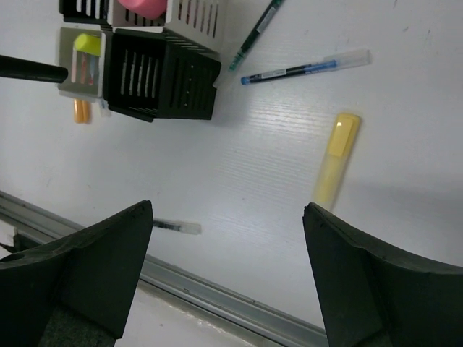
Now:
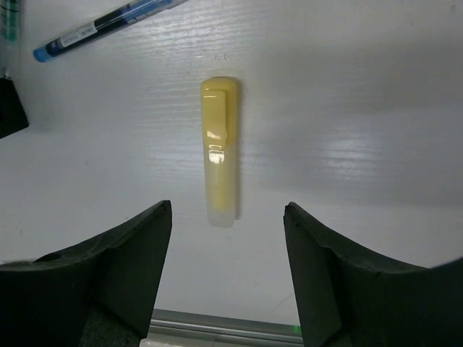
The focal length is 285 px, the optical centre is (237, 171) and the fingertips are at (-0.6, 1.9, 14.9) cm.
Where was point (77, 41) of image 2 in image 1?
[271, 77]
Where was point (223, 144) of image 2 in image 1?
[340, 152]
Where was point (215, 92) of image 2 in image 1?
[347, 119]
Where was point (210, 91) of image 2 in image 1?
[343, 118]
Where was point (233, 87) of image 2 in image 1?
[357, 120]
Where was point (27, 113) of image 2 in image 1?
[214, 112]
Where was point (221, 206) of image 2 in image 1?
[322, 197]
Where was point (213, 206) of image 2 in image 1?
[316, 195]
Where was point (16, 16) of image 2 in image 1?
[241, 59]
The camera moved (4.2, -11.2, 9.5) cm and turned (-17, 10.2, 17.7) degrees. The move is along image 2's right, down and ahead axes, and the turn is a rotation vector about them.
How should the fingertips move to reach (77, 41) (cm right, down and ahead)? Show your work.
Same point in image 1: (271, 77)
Lens distortion: small
Without the rotation = (271, 77) rotated by (17, -10.2, -17.7) degrees = (172, -29)
Disparity in x = 172 - 77 = 95 px
Pixels from centre = 172 - 237 = -65 px
Depth = (focal length * move right - pixels from centre * move ahead) / disparity = (285 * 4.2 - (-65) * 9.5) / 95 = (1197 - (-617.5)) / 95 = 1814.5 / 95 = 19.1 cm
Right of the camera ≈ -10.8 cm
Down from the camera ≈ -8.9 cm
From the fingertips = (right, down, depth) - fingertips = (-10.8, -8.9, 19.1) - (-0.6, 1.9, 14.9) = (-10.2, -10.8, 4.2) cm
Would closing now pinch that exact spot? no
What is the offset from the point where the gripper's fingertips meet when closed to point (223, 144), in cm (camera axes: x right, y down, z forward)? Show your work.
Same point in image 1: (340, 152)
Lens distortion: small
Without the rotation = (340, 152) rotated by (17, -10.2, -17.7) degrees = (268, 42)
Disparity in y = 42 - 144 = -102 px
Pixels from centre = 42 - 171 = -129 px
Depth = (focal length * move down - pixels from centre * move ahead) / disparity = (285 * (-11.2) - (-129) * 9.5) / (-102) = (-3192 - (-1225.5)) / (-102) = -1966.5 / (-102) = 19.3 cm
Right of the camera = (x - centre x) * depth / focal length = (223 - 237) * 19.3 / 285 = -0.9 cm
Down from the camera = (y - centre y) * depth / focal length = (144 - 171) * 19.3 / 285 = -1.8 cm
From the fingertips = (right, down, depth) - fingertips = (-0.9, -1.8, 19.3) - (-0.6, 1.9, 14.9) = (-0.3, -3.7, 4.4) cm
Would closing now pinch that exact spot? no
